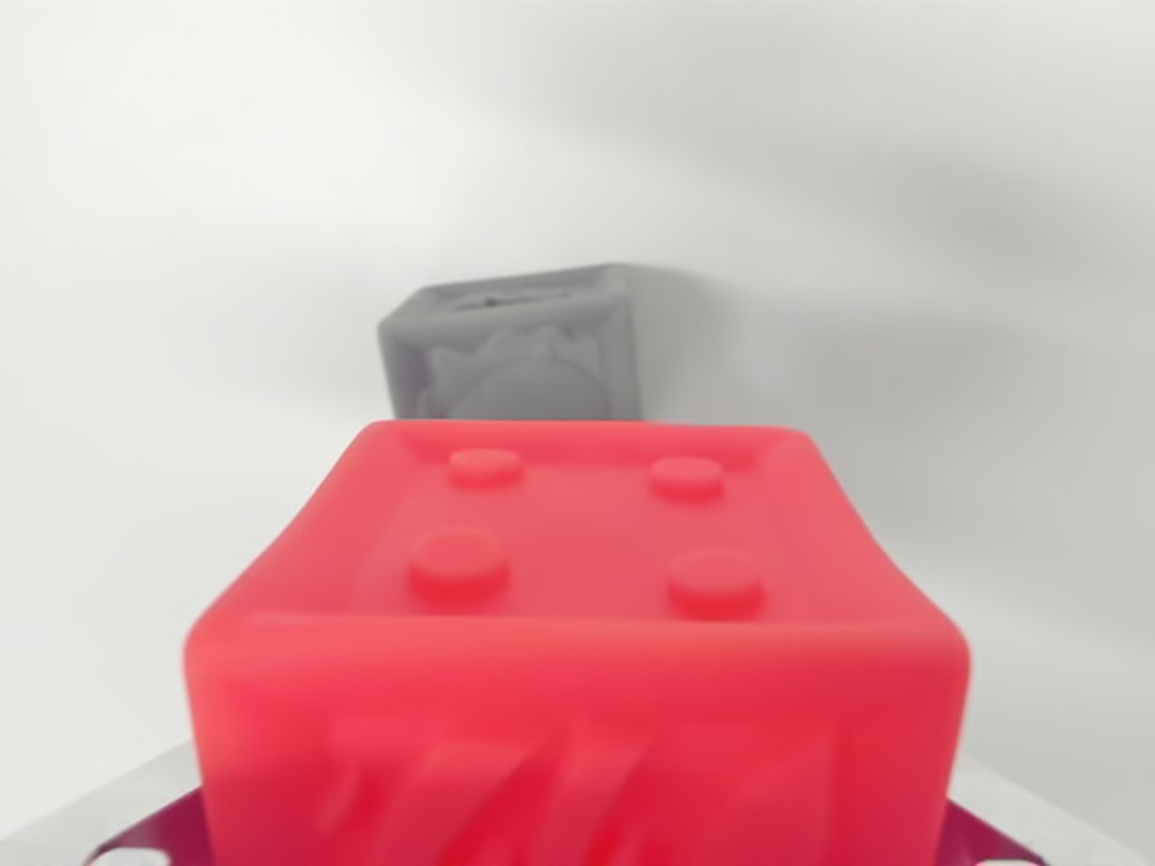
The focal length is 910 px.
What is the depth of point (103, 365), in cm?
25.3
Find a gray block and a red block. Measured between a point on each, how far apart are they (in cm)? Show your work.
Gray block: at (535, 343), depth ≈ 19.9 cm
Red block: at (479, 644), depth ≈ 6.6 cm
Gap across the image ≈ 3.5 cm
Depth gap = 19.9 - 6.6 = 13.3 cm
Distance = √(gap across the image² + depth gap²) = √(3.5² + 13.3²) = 13.8 cm
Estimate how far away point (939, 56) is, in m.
0.229
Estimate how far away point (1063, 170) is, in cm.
23.7
